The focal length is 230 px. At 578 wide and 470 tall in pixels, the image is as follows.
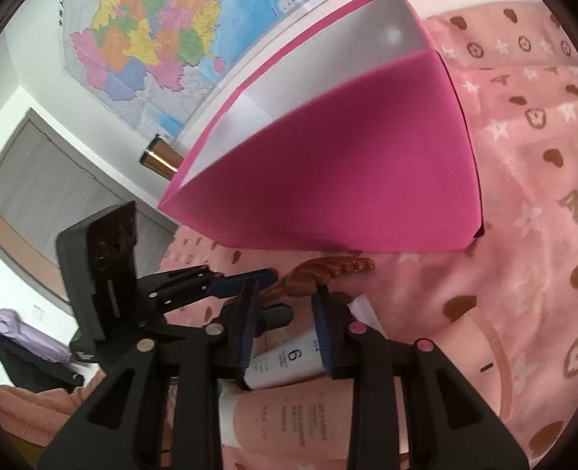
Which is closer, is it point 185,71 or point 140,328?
point 140,328

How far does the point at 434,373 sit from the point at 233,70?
0.453 metres

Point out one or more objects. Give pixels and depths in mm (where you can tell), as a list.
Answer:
- pink box (349, 180): 83 mm
- patterned cloth (535, 217)

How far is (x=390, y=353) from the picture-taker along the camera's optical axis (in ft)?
0.208

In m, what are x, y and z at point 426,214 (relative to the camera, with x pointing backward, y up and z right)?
(-0.083, 0.008, 0.057)

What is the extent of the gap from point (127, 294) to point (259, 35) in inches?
14.57

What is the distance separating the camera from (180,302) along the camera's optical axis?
0.178m

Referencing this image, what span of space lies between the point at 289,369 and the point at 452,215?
0.115 meters

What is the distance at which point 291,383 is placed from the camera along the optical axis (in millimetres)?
116

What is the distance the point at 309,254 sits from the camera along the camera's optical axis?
0.599 ft

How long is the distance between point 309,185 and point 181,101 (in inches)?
20.41

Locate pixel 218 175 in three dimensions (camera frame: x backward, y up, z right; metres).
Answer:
(-0.114, 0.031, -0.037)

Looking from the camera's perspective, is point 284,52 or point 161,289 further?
point 284,52

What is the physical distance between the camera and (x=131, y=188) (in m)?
1.204

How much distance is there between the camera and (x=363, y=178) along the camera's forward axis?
79mm

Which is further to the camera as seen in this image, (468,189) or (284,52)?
(284,52)

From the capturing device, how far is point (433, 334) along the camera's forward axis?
8.8 centimetres

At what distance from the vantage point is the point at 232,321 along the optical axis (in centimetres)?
8.5
